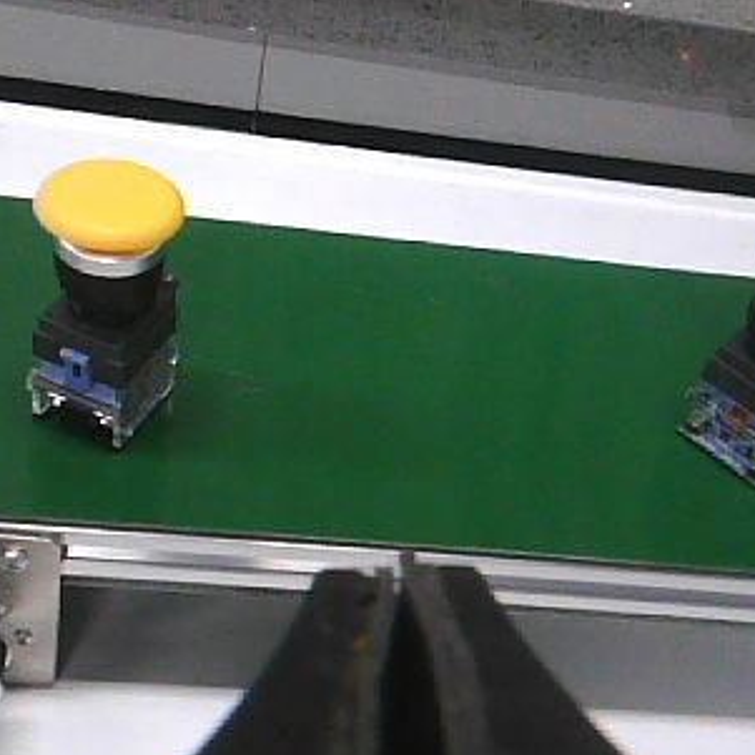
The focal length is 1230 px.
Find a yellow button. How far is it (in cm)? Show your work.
Pixel: (111, 206)
Edge pixels: (33, 206), (184, 206)
Size in the image = 184 - 33 = 151 px
Real size ≈ 3.8 cm
Distance = focal length · real size / size in the image = 1230 · 3.8 / 151 = 31.0 cm
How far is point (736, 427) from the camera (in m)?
0.38
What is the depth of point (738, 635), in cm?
43.8
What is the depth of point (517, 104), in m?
0.63
